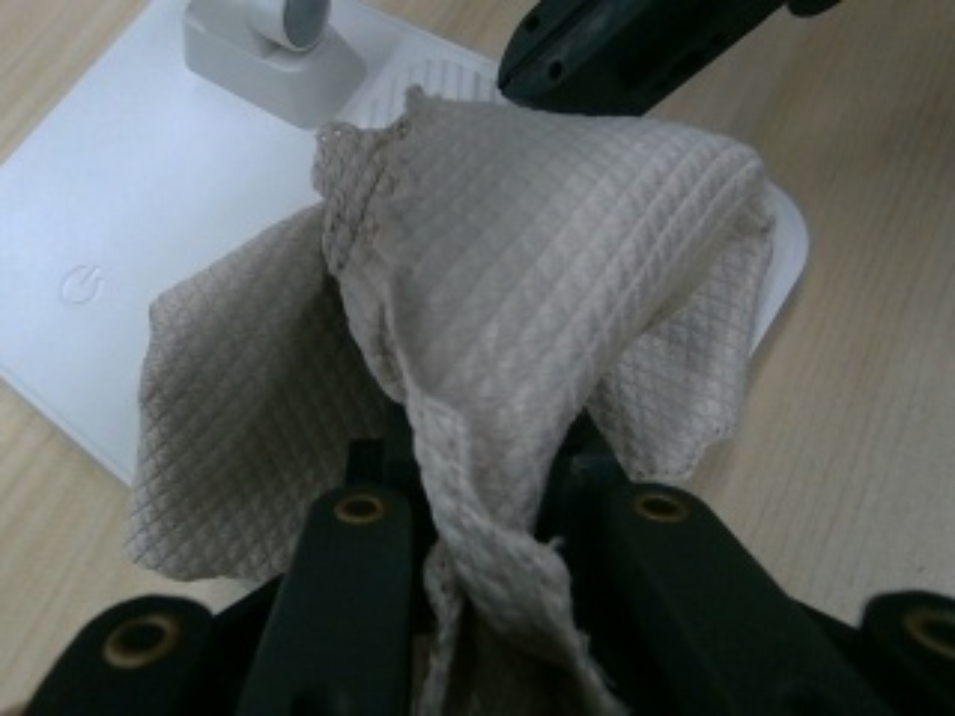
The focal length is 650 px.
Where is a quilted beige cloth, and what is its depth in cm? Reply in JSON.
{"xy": [511, 284], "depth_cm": 8.4}
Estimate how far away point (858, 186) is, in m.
0.146
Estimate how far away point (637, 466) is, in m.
0.100
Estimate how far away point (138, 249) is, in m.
0.148
